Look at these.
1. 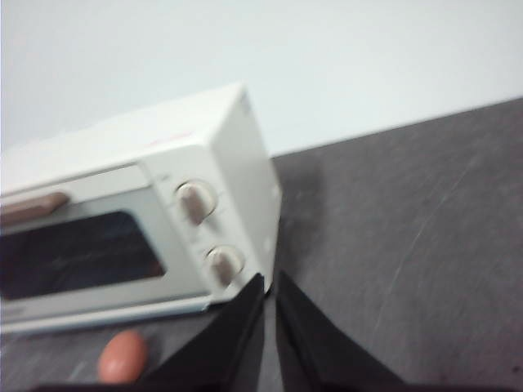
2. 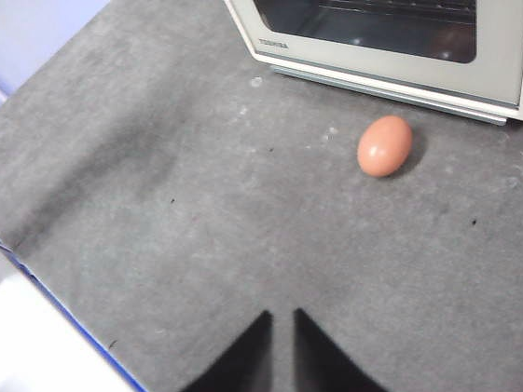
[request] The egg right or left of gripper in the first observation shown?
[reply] left
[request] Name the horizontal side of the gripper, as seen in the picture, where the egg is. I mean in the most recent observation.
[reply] right
